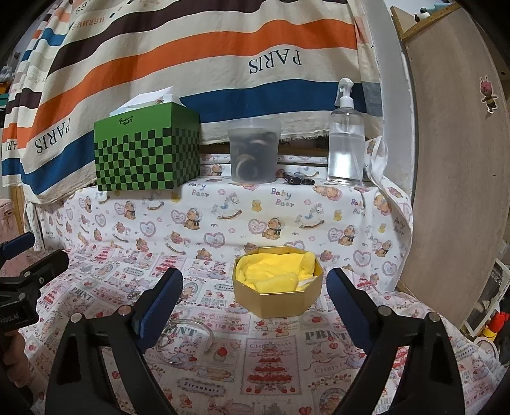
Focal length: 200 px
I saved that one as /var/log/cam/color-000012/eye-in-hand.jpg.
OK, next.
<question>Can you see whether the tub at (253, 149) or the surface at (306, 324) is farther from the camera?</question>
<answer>tub at (253, 149)</answer>
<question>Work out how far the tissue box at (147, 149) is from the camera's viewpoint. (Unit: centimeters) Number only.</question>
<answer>25.2</answer>
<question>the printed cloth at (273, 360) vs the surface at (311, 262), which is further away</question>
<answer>surface at (311, 262)</answer>
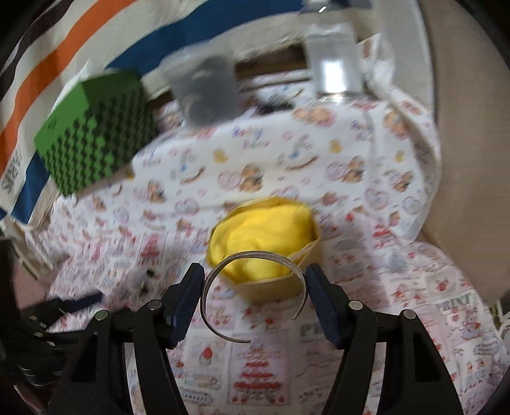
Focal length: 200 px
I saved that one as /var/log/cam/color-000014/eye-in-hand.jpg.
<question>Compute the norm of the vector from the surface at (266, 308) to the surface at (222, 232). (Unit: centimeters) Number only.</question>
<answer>10.0</answer>
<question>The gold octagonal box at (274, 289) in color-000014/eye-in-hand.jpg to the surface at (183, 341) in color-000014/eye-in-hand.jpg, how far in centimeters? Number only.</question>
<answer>11.0</answer>
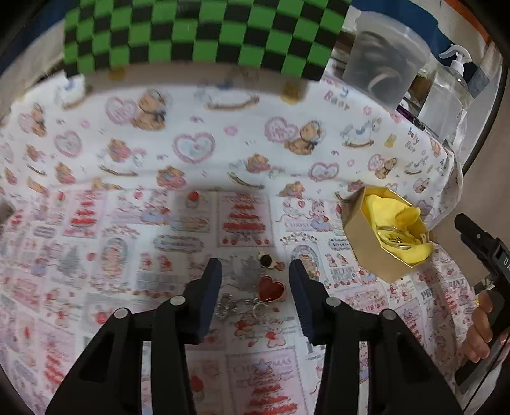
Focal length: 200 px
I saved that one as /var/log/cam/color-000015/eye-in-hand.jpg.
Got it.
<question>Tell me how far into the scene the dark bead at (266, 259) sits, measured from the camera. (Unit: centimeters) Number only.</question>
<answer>17.0</answer>
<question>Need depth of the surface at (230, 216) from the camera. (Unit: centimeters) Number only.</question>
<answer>18.6</answer>
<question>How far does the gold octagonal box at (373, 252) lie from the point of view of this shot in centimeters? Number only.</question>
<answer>17.5</answer>
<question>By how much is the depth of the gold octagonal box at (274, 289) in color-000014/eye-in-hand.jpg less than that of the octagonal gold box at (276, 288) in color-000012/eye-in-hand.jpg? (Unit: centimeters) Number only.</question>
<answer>4.6</answer>
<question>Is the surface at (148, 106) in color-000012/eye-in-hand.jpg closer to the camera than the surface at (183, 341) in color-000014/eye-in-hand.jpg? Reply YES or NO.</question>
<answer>NO</answer>
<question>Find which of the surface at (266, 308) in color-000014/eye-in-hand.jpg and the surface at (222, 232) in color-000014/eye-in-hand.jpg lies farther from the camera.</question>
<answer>surface at (222, 232) in color-000014/eye-in-hand.jpg</answer>
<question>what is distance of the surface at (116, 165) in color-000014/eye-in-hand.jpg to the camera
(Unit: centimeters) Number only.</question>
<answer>19.0</answer>
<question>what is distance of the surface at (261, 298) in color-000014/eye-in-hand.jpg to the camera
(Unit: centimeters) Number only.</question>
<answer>17.6</answer>
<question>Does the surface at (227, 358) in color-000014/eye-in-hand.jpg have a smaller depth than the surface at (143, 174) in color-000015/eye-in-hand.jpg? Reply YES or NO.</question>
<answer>YES</answer>
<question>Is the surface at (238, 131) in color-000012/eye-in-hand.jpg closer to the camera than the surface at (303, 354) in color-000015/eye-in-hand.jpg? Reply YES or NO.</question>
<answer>NO</answer>
